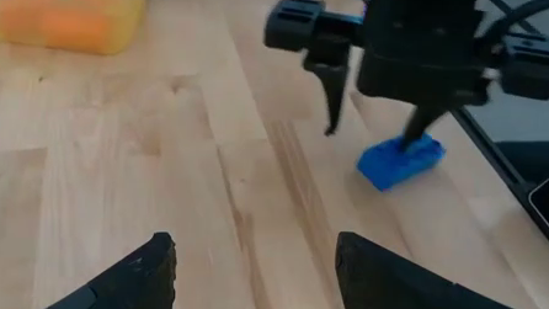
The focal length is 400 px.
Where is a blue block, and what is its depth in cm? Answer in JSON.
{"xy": [389, 165], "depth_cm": 30.6}
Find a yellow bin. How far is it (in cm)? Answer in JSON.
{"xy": [16, 5], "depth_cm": 37.5}
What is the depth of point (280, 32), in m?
0.267
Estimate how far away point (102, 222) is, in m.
0.286
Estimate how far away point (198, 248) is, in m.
0.278
